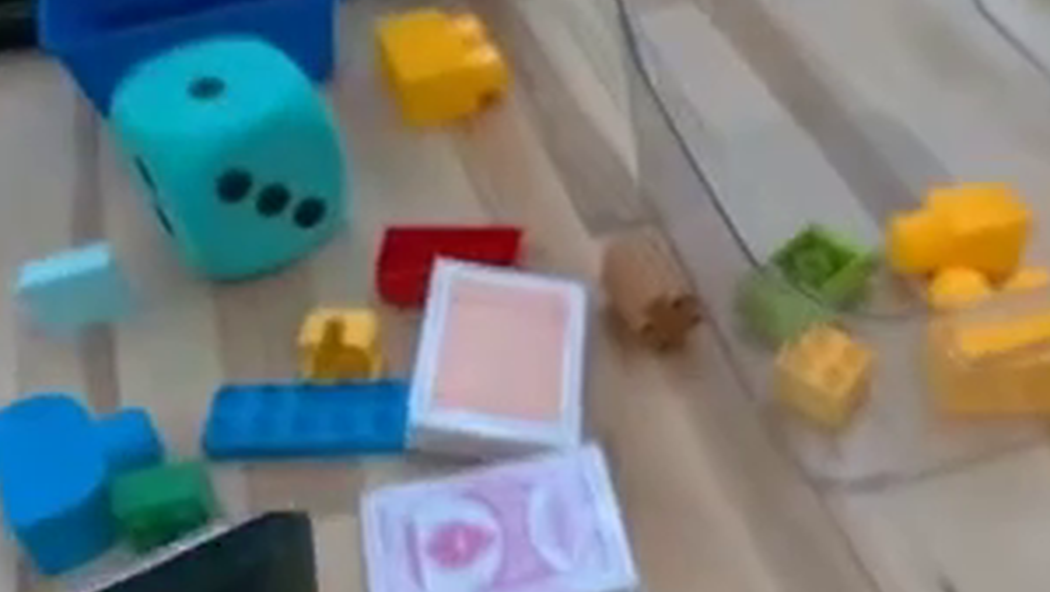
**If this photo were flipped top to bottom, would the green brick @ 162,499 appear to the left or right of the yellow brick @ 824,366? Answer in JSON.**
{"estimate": "left"}

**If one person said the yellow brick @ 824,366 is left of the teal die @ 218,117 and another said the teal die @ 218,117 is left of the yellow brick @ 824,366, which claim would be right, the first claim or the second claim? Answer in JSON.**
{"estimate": "the second claim"}

